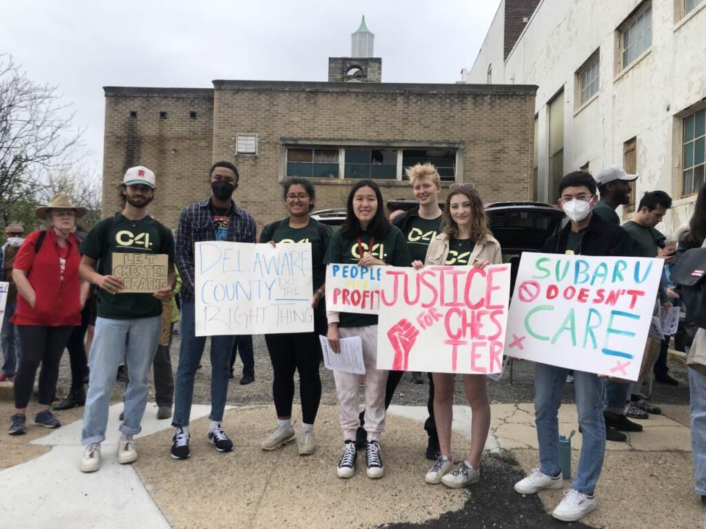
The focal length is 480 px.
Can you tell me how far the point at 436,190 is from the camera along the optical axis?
3.75 meters

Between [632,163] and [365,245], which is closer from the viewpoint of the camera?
[365,245]

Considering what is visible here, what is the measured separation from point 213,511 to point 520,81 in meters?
22.2

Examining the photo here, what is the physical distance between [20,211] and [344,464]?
1568 cm

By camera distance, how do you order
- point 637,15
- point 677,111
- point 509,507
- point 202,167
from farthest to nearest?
point 202,167, point 637,15, point 677,111, point 509,507

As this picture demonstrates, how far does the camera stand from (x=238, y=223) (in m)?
3.76

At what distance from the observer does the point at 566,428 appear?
423 centimetres

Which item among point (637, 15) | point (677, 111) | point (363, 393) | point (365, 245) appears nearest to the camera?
point (365, 245)

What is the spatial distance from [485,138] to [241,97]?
25.8ft

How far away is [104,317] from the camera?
11.3ft

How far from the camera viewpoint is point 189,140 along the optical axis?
637 inches

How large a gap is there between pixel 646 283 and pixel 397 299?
1.44 metres

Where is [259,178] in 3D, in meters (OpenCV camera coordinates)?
(-3.00, -2.75, 15.25)

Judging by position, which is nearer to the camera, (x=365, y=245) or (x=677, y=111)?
(x=365, y=245)

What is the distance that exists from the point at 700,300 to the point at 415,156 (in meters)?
13.3

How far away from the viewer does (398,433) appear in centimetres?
402

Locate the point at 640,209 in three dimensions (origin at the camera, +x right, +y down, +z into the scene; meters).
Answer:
(2.68, -0.51, 4.43)

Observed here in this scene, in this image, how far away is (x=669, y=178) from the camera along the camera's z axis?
967 cm

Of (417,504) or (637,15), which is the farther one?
(637,15)

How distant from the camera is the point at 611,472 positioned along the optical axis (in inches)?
131

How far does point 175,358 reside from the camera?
7230 millimetres

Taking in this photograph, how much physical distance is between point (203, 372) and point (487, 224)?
451cm

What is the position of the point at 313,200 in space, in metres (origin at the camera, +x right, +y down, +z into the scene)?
(-0.30, -0.49, 3.65)
